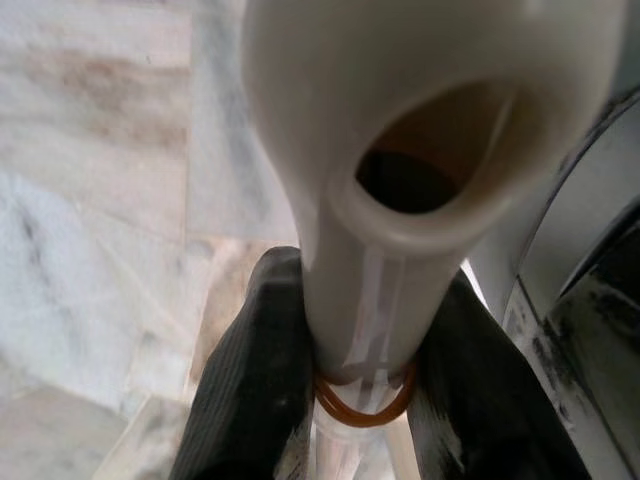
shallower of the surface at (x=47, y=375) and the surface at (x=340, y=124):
surface at (x=340, y=124)
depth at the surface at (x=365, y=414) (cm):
7.2
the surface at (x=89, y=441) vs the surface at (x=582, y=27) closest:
surface at (x=582, y=27)
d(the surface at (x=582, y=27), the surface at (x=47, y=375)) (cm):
100.5
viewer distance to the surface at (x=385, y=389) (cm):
6.8
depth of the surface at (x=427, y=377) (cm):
6.4
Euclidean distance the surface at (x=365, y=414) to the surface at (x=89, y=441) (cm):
97.2
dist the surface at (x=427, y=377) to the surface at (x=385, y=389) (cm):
0.8
